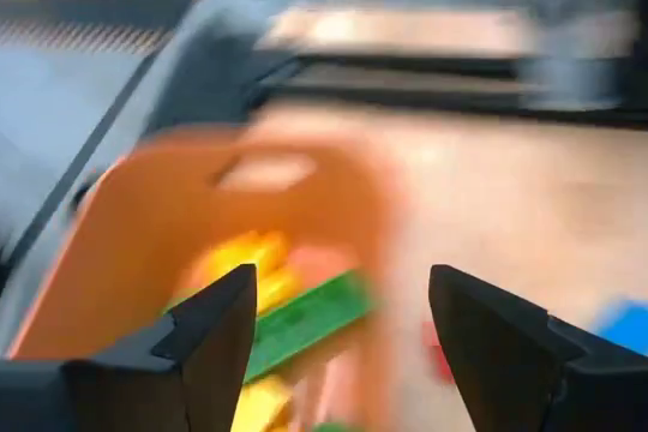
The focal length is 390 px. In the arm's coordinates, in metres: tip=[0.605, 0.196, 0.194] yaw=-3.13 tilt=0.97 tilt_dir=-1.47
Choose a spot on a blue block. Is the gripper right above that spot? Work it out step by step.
Blue block: at (639, 328)
Spot straight below the gripper: (361, 400)
Offset right in the picture ≈ 0.177 m
Offset up in the picture ≈ 0.037 m
Picture right, in the arm's axes = (cos(yaw), sin(yaw)) = (cos(-3.13), sin(-3.13)) = (-1.000, -0.012)
Picture up, in the arm's axes = (-sin(yaw), cos(yaw)) = (0.012, -1.000)
Move = offset right × picture right + offset up × picture up = 0.177 × (-1.000, -0.012) + 0.037 × (0.012, -1.000) = (-0.177, -0.039) m
New position = tip + move = (0.605, 0.196) + (-0.177, -0.039) = (0.428, 0.157) m
Length of the move = √((-0.177)² + (-0.039)²) = 0.181 m
Lined up (within 0.02 m)? 0.181 ≥ 0.02, so no
